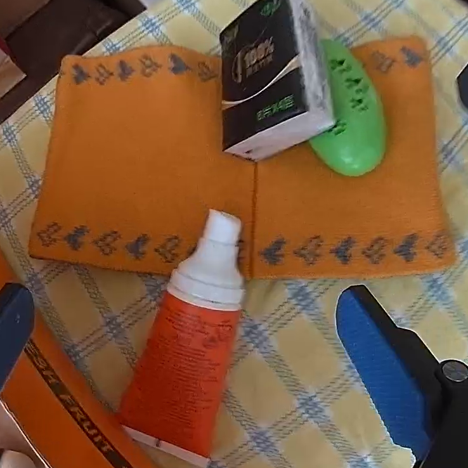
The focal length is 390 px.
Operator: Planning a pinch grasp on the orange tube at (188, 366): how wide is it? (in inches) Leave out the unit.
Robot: 1.5
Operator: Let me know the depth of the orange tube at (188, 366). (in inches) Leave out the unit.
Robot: 6.2
